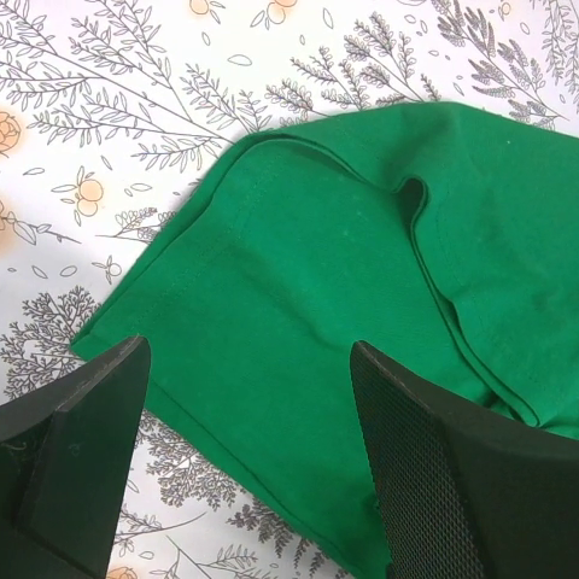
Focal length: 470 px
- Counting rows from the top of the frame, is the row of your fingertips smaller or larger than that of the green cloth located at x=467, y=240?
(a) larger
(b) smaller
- a
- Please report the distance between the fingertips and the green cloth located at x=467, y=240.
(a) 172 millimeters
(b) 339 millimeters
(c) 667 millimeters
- a
